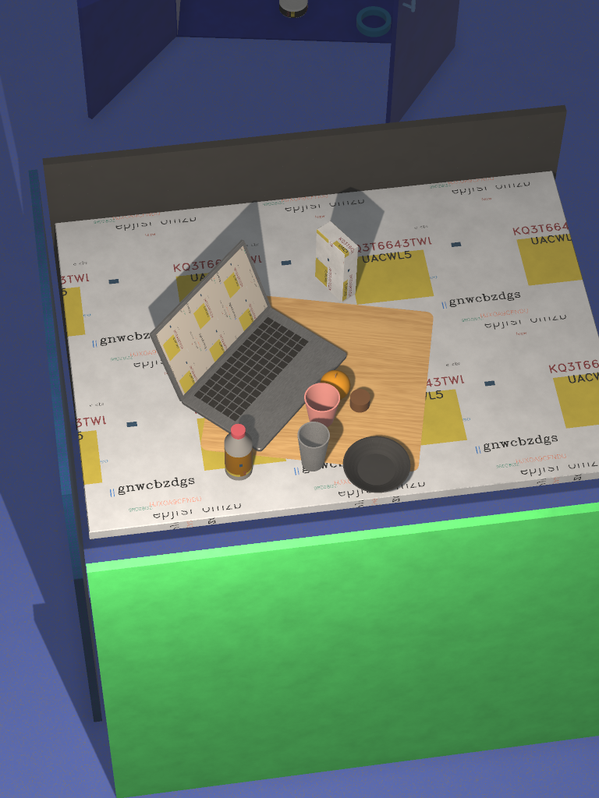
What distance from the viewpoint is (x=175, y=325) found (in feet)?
15.059

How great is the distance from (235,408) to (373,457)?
0.313 m

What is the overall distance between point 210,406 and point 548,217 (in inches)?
36.67

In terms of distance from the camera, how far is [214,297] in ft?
15.294

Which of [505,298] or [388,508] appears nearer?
[505,298]

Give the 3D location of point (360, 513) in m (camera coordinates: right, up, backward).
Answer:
(0.154, -0.290, -5.511)

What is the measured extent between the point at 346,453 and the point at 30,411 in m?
1.355

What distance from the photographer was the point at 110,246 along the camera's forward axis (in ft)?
16.141

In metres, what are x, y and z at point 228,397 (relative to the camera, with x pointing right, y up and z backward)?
(-0.151, 0.004, -4.673)

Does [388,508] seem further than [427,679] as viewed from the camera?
Yes

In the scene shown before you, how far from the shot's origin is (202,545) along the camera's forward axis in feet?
17.888

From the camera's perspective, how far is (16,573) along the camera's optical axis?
5398mm

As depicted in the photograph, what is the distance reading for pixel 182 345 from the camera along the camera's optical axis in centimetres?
462.4

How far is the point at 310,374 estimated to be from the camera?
4711mm

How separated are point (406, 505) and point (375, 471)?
0.961m

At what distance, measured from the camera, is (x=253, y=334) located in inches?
187.72
